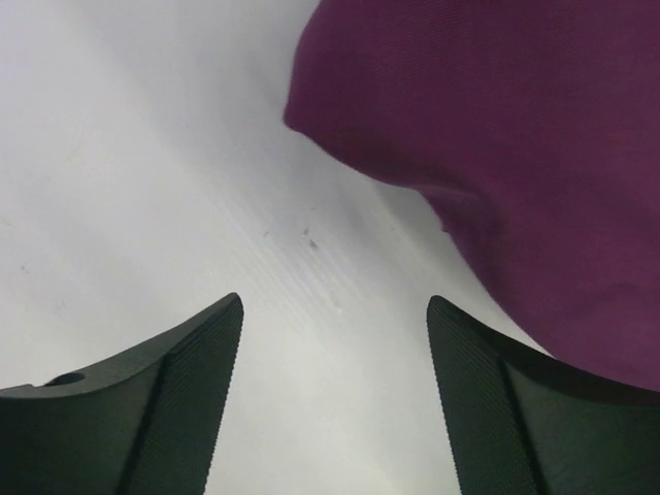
Q1. Could you tell me how far to the left or right the purple fabric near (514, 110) is from the fingers (centimetres)?
A1. 5.6 centimeters right

Q2. what is distance of the purple fabric to the camera
(Unit: centimetres)
A2. 12.4 centimeters

